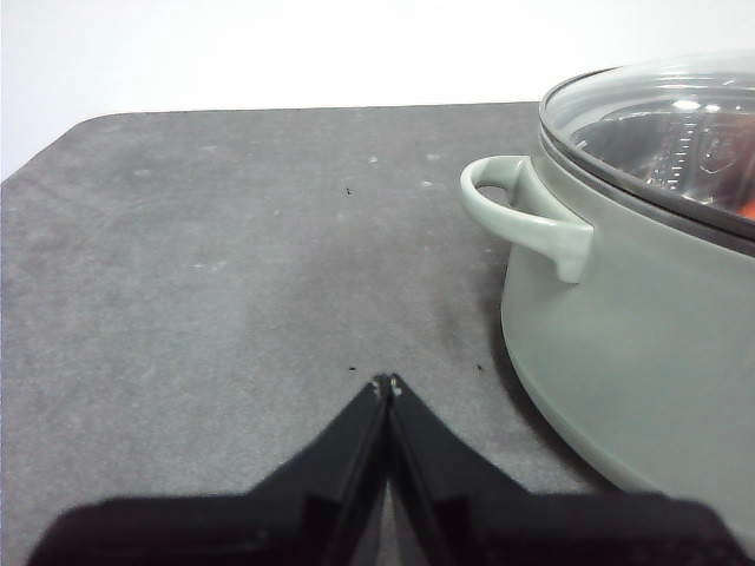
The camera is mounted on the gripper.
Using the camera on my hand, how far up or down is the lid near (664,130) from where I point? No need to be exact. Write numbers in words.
up two inches

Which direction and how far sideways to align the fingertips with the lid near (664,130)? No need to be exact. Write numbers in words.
right six inches

